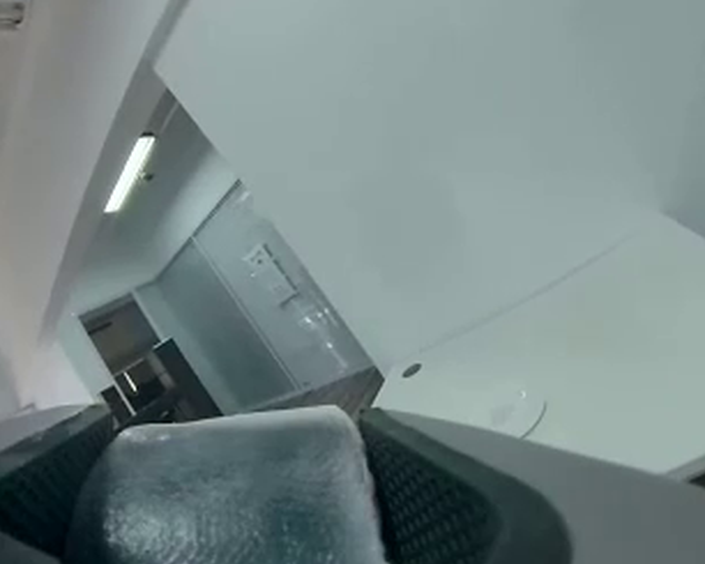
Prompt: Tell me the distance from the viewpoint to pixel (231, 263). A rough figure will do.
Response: Depth: 170 in.

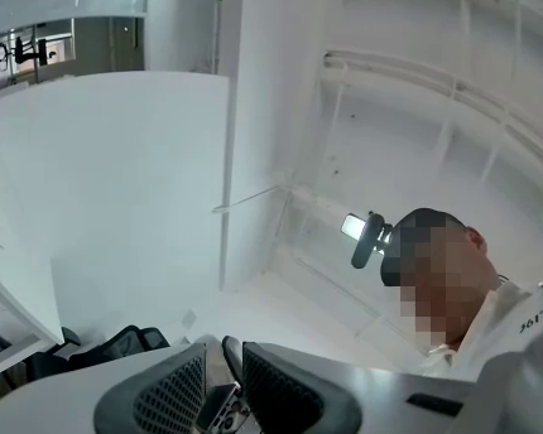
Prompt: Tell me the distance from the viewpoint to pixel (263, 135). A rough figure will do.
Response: Depth: 67 in.

